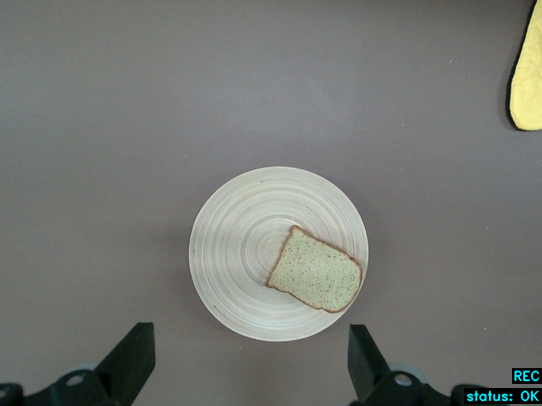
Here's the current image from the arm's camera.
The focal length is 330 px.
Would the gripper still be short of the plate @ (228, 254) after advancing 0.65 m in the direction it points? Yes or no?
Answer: No
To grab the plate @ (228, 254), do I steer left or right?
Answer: Left
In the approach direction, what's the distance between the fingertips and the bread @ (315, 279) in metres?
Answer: Around 0.378 m
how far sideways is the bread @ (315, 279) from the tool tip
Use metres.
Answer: 0.080 m right
